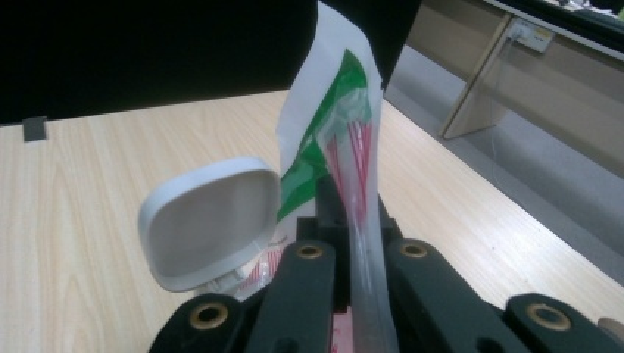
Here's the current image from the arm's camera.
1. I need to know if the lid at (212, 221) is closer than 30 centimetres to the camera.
yes
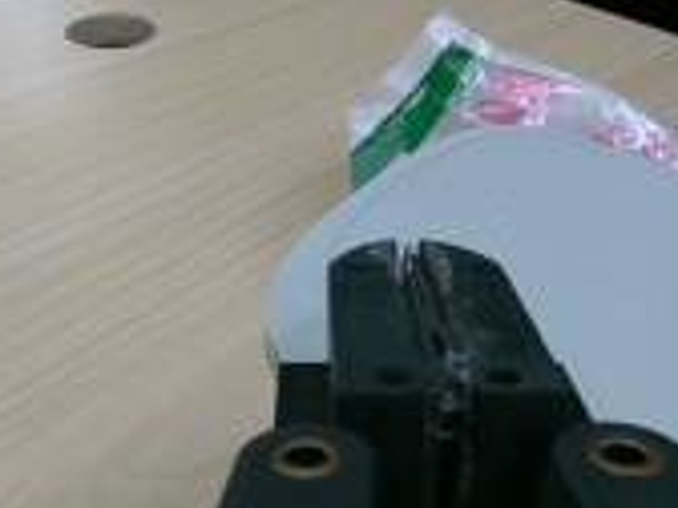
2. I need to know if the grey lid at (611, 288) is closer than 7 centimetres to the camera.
no
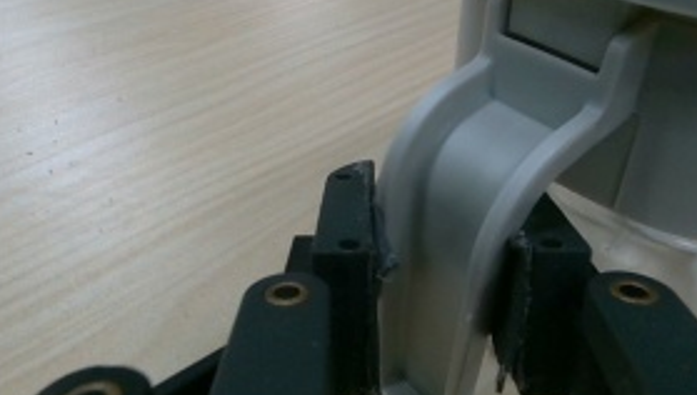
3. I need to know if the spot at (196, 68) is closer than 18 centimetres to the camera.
no
